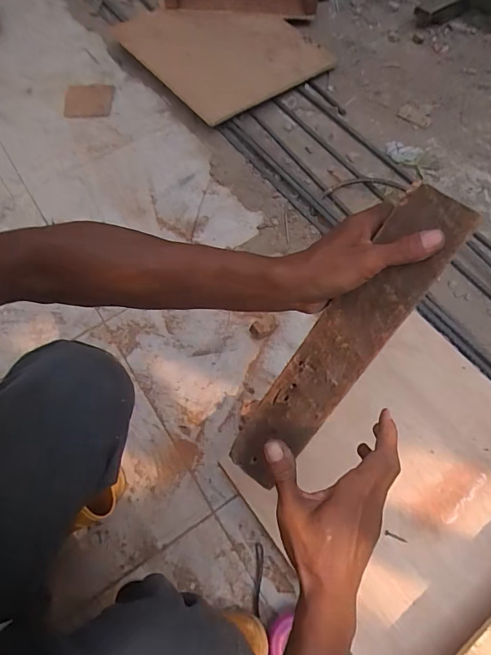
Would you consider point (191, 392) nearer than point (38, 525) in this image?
No

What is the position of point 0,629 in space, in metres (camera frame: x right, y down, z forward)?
(-0.233, 0.288, 0.410)

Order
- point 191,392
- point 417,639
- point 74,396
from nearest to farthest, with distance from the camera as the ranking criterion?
point 74,396, point 417,639, point 191,392

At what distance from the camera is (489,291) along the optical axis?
820 millimetres

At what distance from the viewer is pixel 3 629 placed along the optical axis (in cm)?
41.3

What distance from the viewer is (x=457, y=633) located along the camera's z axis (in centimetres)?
54.1

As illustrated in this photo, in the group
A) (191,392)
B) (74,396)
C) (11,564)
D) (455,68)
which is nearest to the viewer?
(74,396)

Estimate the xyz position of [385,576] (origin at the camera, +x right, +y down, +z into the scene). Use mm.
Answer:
(183, 326, 563)

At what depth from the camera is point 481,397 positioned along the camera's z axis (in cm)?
66.1

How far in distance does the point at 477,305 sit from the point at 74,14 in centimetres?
142.1

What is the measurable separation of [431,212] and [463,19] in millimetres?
1242

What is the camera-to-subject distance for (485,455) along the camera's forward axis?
62.5cm

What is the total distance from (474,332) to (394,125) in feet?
1.88

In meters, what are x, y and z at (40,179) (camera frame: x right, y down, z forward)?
(-0.486, -0.352, 1.022)

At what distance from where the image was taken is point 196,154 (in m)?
1.05

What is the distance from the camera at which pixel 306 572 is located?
0.33 meters

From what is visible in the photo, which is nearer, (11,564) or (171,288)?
(171,288)

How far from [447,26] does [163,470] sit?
4.484 feet

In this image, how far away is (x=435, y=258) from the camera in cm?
34.0

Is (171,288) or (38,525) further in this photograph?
(38,525)

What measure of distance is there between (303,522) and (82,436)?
0.680 ft

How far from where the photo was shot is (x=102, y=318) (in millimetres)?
838

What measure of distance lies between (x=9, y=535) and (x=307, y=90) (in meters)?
1.12
